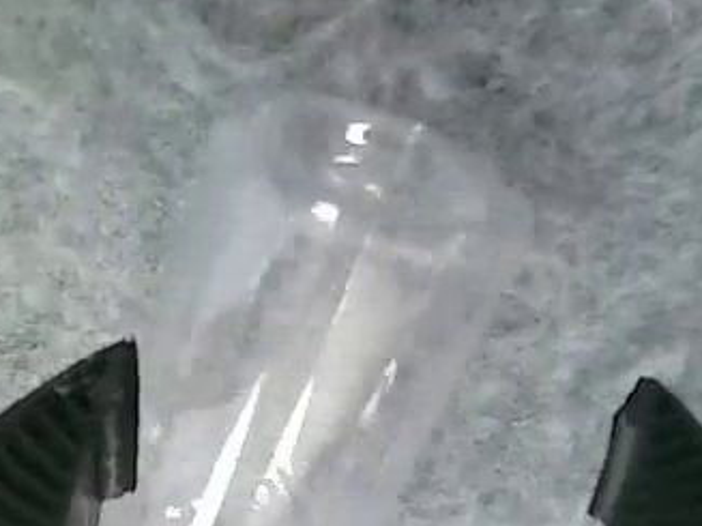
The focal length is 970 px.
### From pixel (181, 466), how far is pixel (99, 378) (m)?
0.054 m.

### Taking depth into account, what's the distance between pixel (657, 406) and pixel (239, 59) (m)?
0.076 m.

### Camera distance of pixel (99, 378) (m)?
0.121 m.

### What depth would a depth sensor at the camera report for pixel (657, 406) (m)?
0.122 m.

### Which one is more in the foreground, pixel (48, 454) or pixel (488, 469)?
Pixel (48, 454).

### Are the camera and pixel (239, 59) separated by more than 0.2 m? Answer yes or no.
No.

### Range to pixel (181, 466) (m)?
0.171 m.

